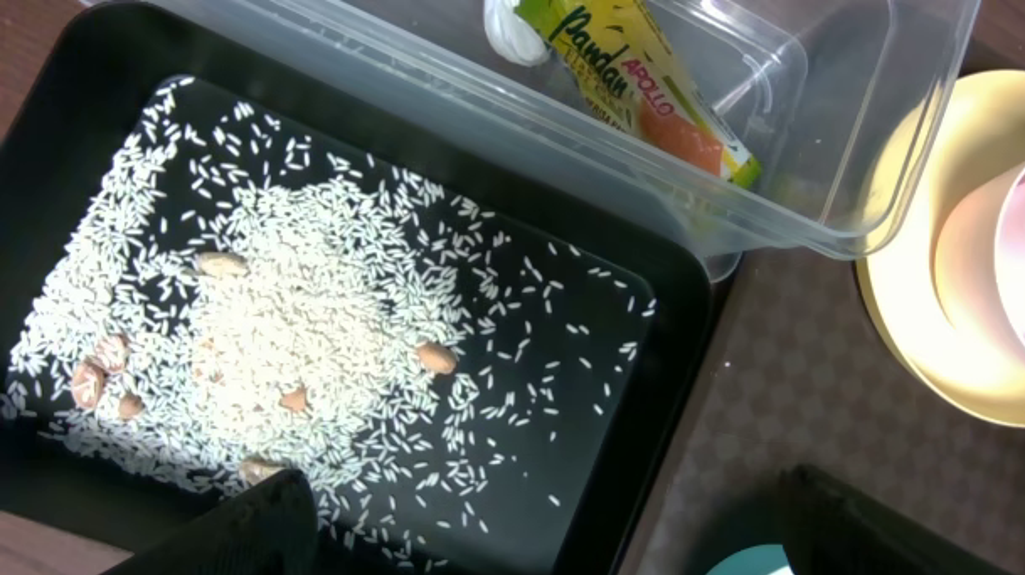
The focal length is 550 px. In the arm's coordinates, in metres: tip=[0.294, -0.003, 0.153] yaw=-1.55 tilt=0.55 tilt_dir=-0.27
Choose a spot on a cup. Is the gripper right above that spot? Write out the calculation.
Cup: pixel (1007, 237)
Spot straight below the gripper: (479, 399)
Offset right in the image ≈ 0.259 m
Offset up in the image ≈ 0.080 m
Image right, in the arm's axes = (cos(yaw), sin(yaw)) = (cos(-1.55), sin(-1.55)) = (0.021, -1.000)
Image up, in the arm's axes = (-sin(yaw), cos(yaw)) = (1.000, 0.021)
Move = offset right × image right + offset up × image up = 0.259 × (0.021, -1.000) + 0.080 × (1.000, 0.021) = (0.085, -0.257) m
Target = tip + move = (0.294, -0.003) + (0.085, -0.257) = (0.379, -0.260) m
Length of the move = √(0.085² + (-0.257)²) = 0.271 m
Lined up (within 0.02 m)? 0.271 ≥ 0.02, so no
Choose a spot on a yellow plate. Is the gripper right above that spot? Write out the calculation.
Yellow plate: pixel (1012, 110)
Spot straight below the gripper: (479, 399)
Offset right in the image ≈ 0.279 m
Offset up in the image ≈ 0.152 m
Image right, in the arm's axes = (cos(yaw), sin(yaw)) = (cos(-1.55), sin(-1.55)) = (0.021, -1.000)
Image up, in the arm's axes = (-sin(yaw), cos(yaw)) = (1.000, 0.021)
Move = offset right × image right + offset up × image up = 0.279 × (0.021, -1.000) + 0.152 × (1.000, 0.021) = (0.158, -0.276) m
Target = tip + move = (0.294, -0.003) + (0.158, -0.276) = (0.452, -0.279) m
Length of the move = √(0.158² + (-0.276)²) = 0.318 m
Lined up (within 0.02 m)? 0.318 ≥ 0.02, so no
